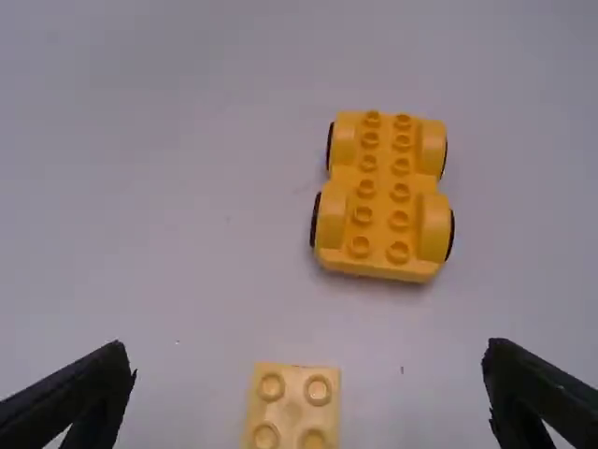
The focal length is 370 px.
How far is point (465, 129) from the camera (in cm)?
22.4
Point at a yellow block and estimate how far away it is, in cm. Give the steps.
Location: (293, 399)
Opposite edges: (249, 405), (338, 408)
Span in the image = √((338 - 249)² + (408 - 405)²) = 89 px
Physical span ≈ 3.1 cm
Distance = focal length · physical span / span in the image = 370 · 3.1 / 89 = 12.9 cm
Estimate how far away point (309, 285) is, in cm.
17.2
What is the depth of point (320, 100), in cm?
24.1
